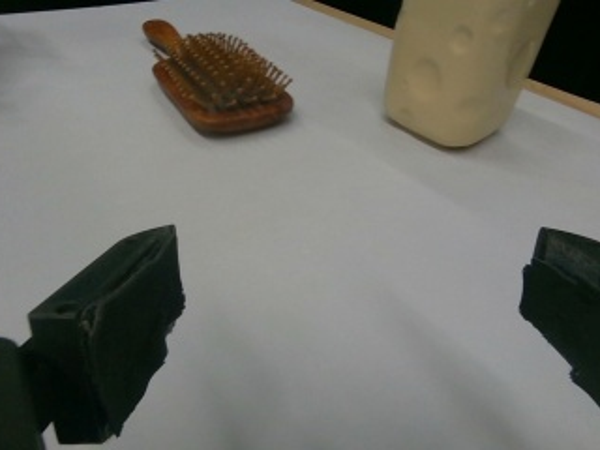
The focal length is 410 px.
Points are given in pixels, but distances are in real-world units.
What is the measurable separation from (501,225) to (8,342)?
24.4cm

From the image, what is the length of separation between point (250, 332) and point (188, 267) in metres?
0.05

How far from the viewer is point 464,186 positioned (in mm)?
270

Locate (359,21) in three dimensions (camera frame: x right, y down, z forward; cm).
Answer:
(8.1, -27.6, 54.9)

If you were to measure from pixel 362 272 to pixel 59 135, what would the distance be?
0.23 meters

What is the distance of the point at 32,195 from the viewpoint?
24.0 centimetres

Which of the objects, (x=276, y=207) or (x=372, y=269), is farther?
(x=276, y=207)

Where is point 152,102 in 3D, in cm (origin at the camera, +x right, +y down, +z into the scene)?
(-12.0, -10.1, 33.6)

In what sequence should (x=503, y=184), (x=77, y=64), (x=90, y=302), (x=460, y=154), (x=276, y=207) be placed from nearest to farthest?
1. (x=90, y=302)
2. (x=276, y=207)
3. (x=503, y=184)
4. (x=460, y=154)
5. (x=77, y=64)

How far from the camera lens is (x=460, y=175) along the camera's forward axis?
0.920ft

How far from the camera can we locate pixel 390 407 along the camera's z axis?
15.6cm

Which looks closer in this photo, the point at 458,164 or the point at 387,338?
the point at 387,338

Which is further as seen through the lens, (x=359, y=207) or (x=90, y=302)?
(x=359, y=207)

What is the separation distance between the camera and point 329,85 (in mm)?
382

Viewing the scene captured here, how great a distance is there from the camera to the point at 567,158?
1.006ft

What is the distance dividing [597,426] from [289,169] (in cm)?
20.6

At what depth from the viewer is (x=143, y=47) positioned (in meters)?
0.42

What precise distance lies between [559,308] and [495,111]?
0.811ft

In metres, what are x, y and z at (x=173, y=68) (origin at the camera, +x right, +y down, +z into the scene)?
(-0.102, -0.127, 0.331)

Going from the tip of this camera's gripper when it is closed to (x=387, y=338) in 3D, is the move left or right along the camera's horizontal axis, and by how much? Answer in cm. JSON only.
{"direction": "right", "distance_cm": 2.7}

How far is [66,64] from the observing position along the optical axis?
0.38 metres

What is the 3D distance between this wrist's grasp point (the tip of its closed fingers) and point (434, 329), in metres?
0.10

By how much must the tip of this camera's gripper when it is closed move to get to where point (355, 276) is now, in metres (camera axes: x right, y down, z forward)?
(0.016, 0.020, 0.093)

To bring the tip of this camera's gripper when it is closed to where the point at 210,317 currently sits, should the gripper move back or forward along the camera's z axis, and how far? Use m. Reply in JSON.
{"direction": "forward", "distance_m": 0.071}

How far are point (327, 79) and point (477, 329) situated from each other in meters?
0.28

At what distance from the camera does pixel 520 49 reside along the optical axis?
259 mm

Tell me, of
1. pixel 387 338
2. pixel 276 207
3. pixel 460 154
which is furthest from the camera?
pixel 460 154
